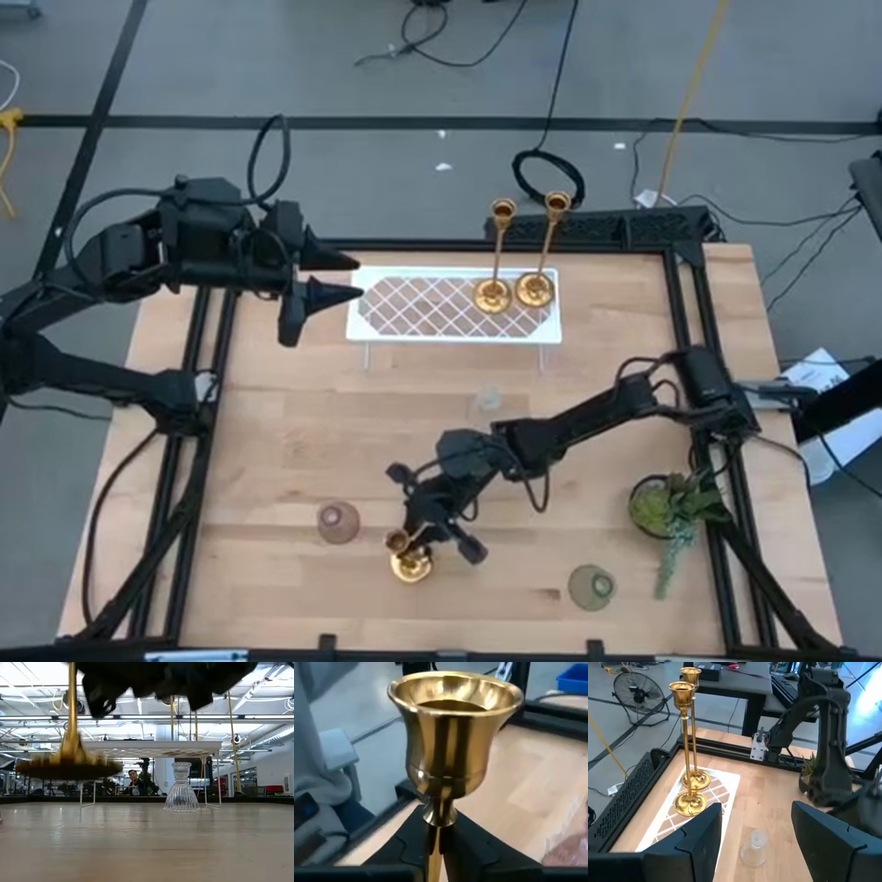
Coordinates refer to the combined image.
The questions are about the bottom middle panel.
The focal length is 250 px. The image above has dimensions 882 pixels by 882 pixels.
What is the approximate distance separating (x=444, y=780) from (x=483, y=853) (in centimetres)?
2.5

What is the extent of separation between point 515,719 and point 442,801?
0.410 m

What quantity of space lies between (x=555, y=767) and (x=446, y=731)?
1.073 ft

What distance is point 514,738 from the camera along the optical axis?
1.408ft

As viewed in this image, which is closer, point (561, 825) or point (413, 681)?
point (413, 681)

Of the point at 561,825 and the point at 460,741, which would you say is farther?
the point at 561,825

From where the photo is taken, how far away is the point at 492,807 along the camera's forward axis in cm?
30.4

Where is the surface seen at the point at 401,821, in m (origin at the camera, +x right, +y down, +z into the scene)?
(-0.047, 0.059, 0.292)

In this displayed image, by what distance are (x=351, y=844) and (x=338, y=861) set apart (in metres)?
0.023

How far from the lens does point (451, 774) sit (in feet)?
0.255

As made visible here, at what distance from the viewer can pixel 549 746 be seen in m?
0.403

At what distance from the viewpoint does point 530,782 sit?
0.336m

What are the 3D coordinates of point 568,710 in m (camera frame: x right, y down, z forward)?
(0.210, -0.103, 0.442)

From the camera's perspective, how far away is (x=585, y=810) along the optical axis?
0.966 ft

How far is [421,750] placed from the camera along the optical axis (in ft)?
0.249

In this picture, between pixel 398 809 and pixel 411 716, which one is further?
pixel 398 809

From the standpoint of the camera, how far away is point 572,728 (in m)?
0.409

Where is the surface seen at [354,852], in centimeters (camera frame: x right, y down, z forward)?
(-9.3, 8.7, 25.8)

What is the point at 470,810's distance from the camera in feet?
0.986

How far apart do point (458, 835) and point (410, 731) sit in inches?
1.38

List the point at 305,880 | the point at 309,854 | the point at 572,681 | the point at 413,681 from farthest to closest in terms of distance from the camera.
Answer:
the point at 572,681 → the point at 309,854 → the point at 413,681 → the point at 305,880

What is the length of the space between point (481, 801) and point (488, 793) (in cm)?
1.7

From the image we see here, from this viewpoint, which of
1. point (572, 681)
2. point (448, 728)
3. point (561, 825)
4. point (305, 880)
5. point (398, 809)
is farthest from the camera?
point (572, 681)
